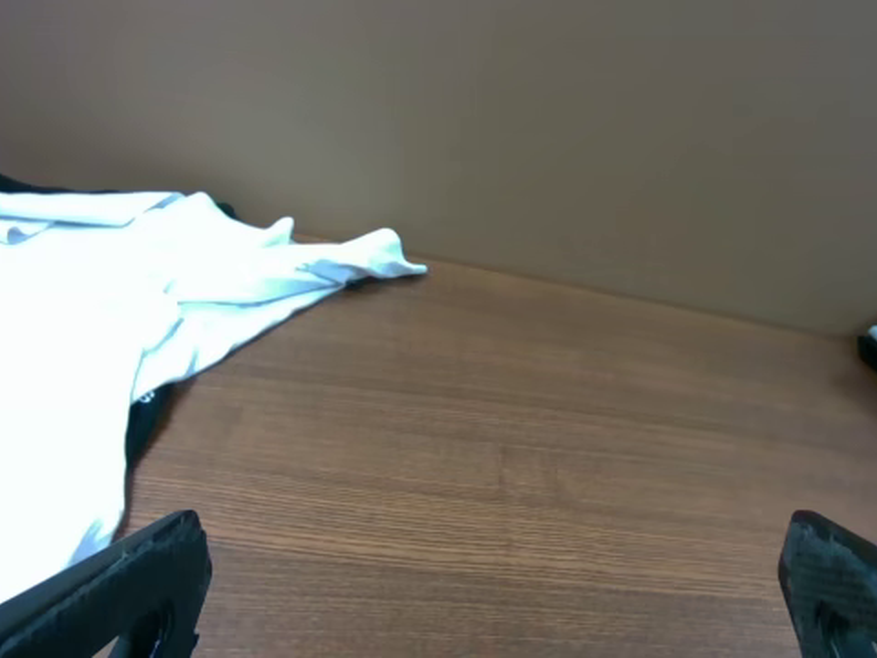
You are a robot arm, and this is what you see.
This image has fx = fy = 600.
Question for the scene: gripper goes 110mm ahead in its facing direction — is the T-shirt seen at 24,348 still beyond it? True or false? true
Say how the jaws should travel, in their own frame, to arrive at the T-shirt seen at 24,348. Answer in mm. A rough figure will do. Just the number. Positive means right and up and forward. [-273, -85, 227]
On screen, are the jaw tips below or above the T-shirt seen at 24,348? below
